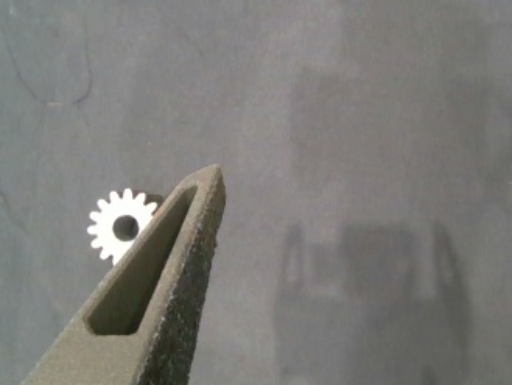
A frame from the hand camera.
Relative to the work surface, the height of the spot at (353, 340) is 0 mm.
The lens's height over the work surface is 291 mm.
